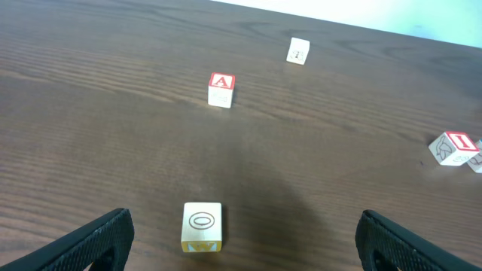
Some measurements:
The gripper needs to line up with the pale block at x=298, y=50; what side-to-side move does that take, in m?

Best guess: 0.090 m right.

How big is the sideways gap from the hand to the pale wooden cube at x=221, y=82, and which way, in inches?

About 1.0 in left, I think.

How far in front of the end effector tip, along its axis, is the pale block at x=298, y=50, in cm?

34.4 cm or so.

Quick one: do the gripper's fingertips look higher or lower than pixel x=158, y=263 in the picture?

The gripper's fingertips are higher in the picture.

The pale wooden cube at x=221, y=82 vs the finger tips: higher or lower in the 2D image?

The pale wooden cube at x=221, y=82 is higher in the 2D image.

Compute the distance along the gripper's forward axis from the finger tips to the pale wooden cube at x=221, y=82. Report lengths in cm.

22.6 cm along the approach axis.

